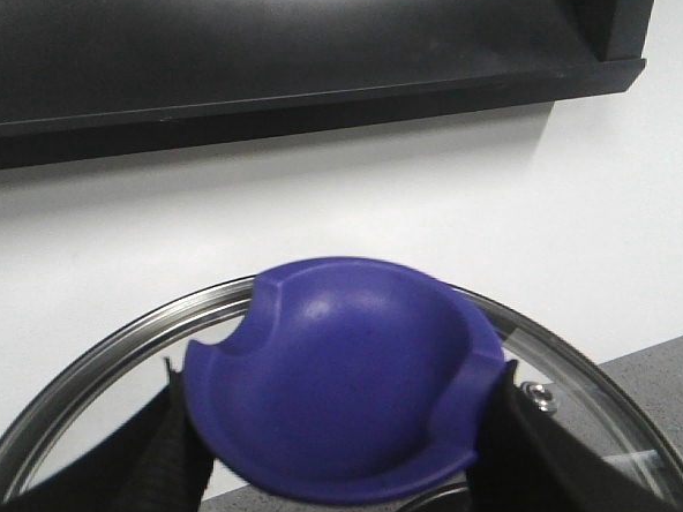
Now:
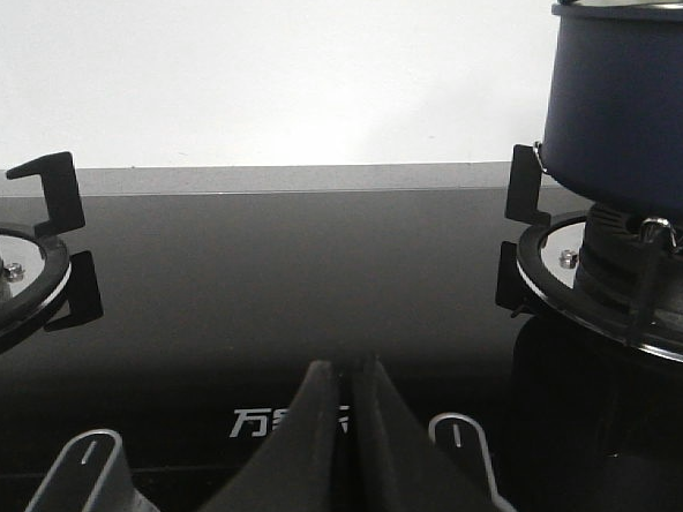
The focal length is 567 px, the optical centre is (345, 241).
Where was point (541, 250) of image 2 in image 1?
out of view
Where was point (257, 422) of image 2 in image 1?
out of view
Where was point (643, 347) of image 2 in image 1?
out of view
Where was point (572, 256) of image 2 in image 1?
out of view
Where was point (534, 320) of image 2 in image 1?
out of view
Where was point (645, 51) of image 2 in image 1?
out of view
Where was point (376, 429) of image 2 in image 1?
on the gripper
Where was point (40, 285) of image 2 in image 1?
out of view
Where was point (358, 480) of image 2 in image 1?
on the gripper
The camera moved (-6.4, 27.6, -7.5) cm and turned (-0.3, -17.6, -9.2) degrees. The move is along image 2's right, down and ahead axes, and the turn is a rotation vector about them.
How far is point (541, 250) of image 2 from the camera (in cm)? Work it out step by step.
Same point in image 1: out of view, so can't triangulate
Depth by eye ≈ 34.4 cm
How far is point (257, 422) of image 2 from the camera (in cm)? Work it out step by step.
Same point in image 1: out of view, so can't triangulate
Depth by eye ≈ 23.0 cm
